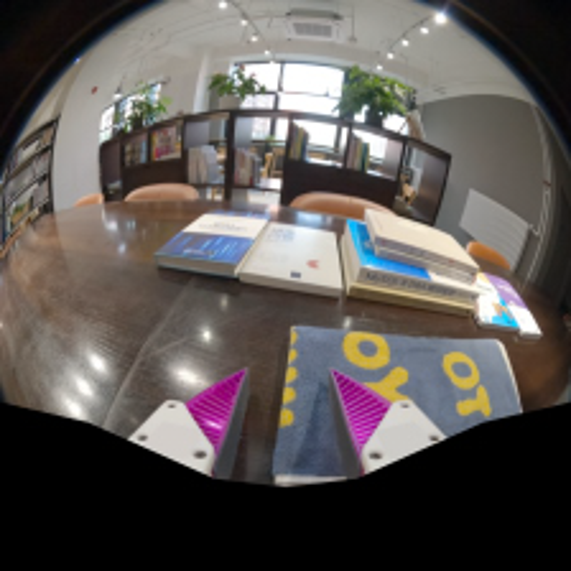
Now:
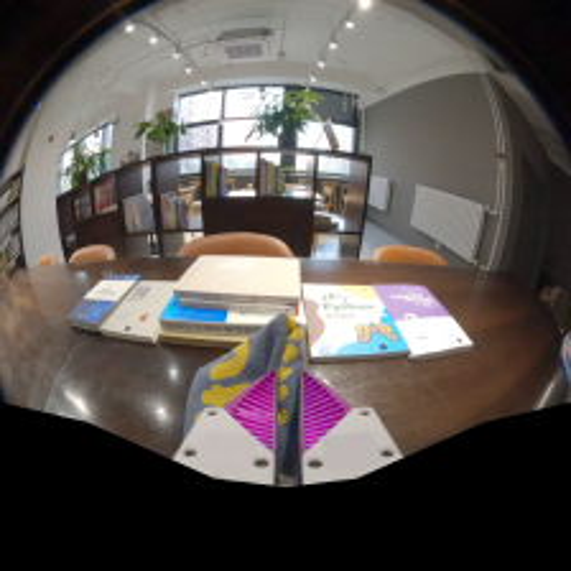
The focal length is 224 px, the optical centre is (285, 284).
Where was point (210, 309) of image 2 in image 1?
[409, 265]
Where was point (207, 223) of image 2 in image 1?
[286, 185]
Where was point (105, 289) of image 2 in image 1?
[220, 223]
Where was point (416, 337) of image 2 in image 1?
[520, 320]
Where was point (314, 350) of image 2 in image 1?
[481, 317]
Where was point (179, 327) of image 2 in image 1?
[383, 280]
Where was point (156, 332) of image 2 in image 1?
[346, 283]
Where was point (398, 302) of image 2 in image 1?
[503, 291]
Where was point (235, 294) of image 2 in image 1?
[438, 254]
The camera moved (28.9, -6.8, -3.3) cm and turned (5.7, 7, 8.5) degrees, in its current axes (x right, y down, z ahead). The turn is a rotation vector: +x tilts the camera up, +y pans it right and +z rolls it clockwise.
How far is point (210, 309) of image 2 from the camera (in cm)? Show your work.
In image 1: (409, 265)
Lens distortion: too large to triangulate
Depth ≈ 37.7 cm
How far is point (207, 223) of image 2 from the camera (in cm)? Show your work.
In image 1: (286, 185)
Lens distortion: too large to triangulate
Depth ≈ 140.6 cm
